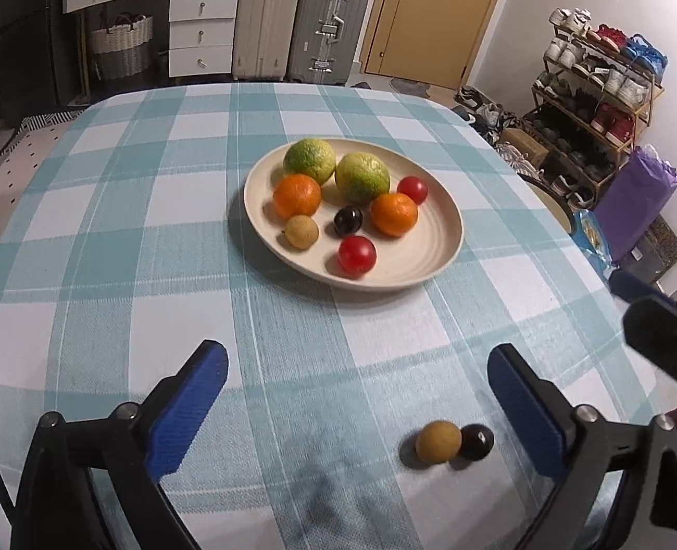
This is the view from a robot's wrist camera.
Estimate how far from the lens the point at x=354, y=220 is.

Maybe 13.0 inches.

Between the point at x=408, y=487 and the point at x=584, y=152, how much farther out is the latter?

About 52.3 inches further away.

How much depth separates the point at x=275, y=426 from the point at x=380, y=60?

The point at x=380, y=60 sits 89.3 inches further back.

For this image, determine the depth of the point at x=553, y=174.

It's roughly 69.4 inches from the lens.

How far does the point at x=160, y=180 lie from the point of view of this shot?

I'd say 13.9 inches.

